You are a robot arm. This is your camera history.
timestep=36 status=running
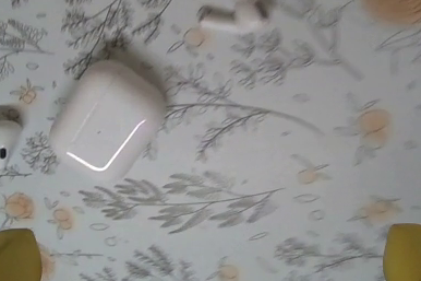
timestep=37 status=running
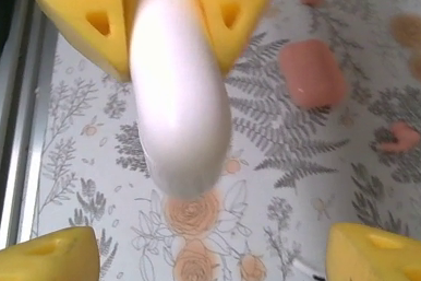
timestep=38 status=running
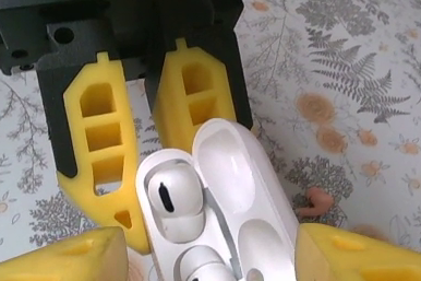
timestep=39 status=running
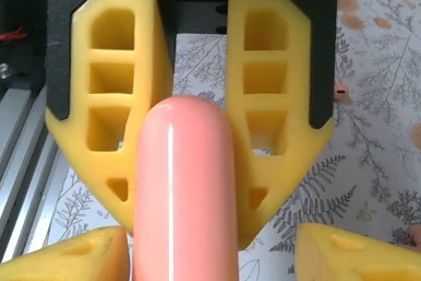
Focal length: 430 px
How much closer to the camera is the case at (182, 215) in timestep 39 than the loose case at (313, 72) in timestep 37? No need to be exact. 0.26 m.
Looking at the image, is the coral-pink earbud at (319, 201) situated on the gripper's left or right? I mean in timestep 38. Right.
